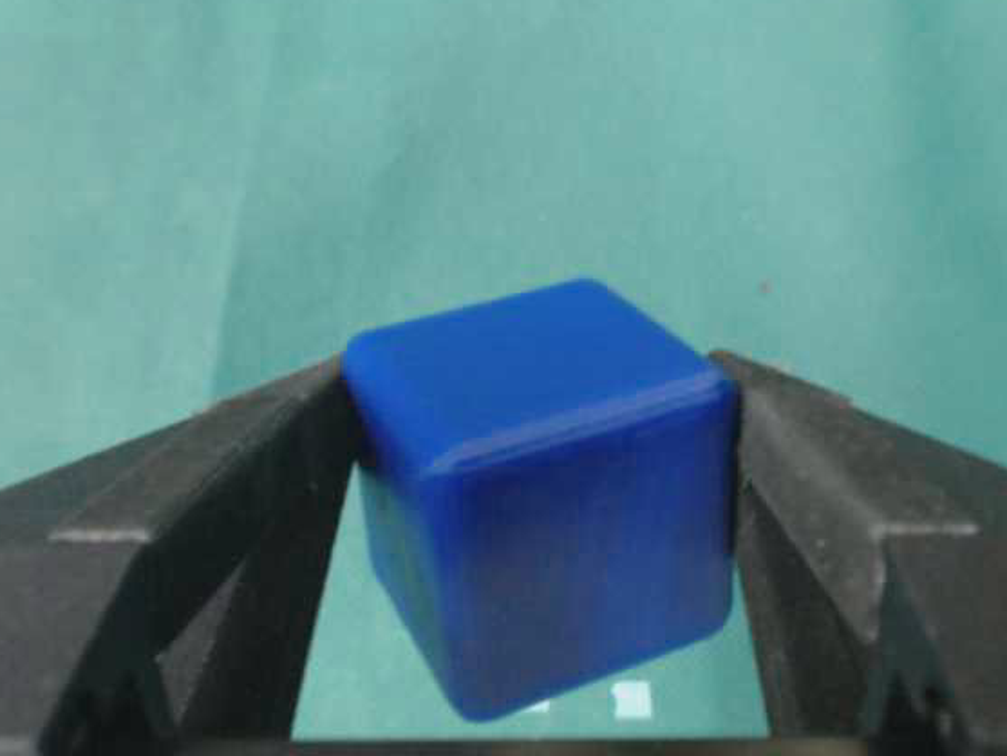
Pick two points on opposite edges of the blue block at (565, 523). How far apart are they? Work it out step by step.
Actual size ≈ 5.0 cm
Opposite edges: (511, 297), (603, 677)
Apparent size = √((603 − 511)² + (677 − 297)²) = 391 px
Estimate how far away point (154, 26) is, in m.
0.290
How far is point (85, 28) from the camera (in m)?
0.290
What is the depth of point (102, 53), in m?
0.287
